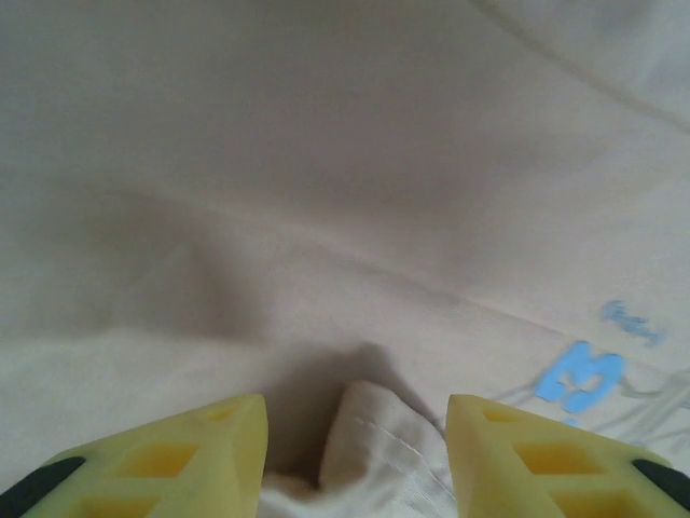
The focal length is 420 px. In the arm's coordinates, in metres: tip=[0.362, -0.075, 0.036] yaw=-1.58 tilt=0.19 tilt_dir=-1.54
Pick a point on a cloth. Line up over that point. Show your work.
Cloth: pixel (281, 200)
Spot straight below the gripper: (340, 356)
Gap right in the picture ≈ -0.012 m
Gap up in the picture ≈ 0.044 m
Picture right, in the arm's axes = (cos(yaw), sin(yaw)) = (cos(-1.58), sin(-1.58)) = (-0.009, -1.000)
Picture up, in the arm's axes = (-sin(yaw), cos(yaw)) = (1.000, -0.009)
Move = gap right × picture right + gap up × picture up = -0.012 × (-0.009, -1.000) + 0.044 × (1.000, -0.009) = (0.044, 0.012) m
Target = tip + move = (0.362, -0.075) + (0.044, 0.012) = (0.406, -0.063) m
Length of the move = √(0.044² + 0.012²) = 0.046 m
Lined up to begin with (within 0.02 m)? 0.046 ≥ 0.02, so no
